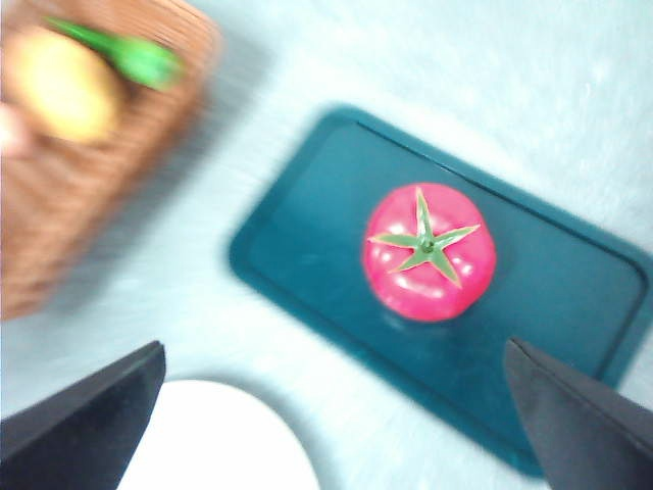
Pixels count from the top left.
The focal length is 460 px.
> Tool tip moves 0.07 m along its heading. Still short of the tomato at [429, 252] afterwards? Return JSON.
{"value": true}
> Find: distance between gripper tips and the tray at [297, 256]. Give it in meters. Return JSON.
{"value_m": 0.210}
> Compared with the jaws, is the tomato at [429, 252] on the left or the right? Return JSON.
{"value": "right"}
